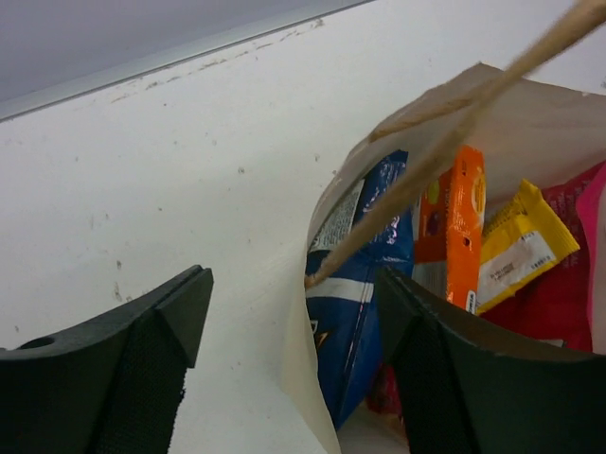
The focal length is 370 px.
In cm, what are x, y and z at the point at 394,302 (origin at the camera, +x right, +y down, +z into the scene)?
(2.7, 2.3, 11.9)

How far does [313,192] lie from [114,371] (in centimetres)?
36.1

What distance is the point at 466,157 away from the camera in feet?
0.790

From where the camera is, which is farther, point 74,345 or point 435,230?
point 435,230

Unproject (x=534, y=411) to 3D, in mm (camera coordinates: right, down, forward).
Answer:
(34, 27, 55)

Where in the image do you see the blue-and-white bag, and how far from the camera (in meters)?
(355,312), 0.207 meters

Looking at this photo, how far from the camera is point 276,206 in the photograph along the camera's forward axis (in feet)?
1.370

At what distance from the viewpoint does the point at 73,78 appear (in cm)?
43.3

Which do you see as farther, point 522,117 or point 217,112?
point 217,112

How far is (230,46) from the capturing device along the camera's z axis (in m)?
0.468

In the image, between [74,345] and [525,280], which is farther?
[525,280]

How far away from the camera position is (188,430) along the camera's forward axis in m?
0.347

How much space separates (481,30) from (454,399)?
597mm

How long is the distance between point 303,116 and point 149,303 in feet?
1.260

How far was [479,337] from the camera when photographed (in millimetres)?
77

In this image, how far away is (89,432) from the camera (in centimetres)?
7.0

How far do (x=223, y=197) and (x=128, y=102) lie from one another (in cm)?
16.2

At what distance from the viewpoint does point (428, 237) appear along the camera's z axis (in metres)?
0.244

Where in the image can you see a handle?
(457, 135)
